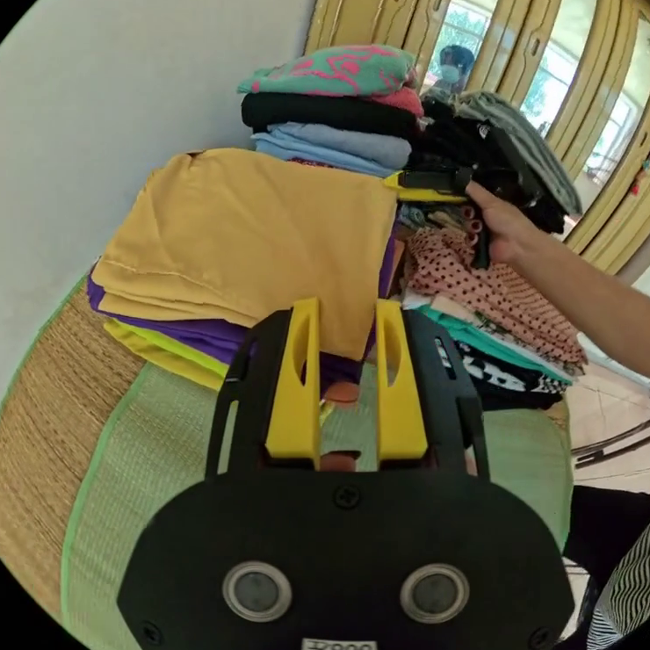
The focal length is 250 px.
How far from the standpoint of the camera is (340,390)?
0.18 meters

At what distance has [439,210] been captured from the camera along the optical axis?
45.4 cm

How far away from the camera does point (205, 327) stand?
0.18 meters

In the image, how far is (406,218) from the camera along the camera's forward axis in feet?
1.62

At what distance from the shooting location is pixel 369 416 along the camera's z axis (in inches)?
10.55

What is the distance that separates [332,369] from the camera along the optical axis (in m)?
0.17

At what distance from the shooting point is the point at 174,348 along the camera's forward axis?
0.25 meters
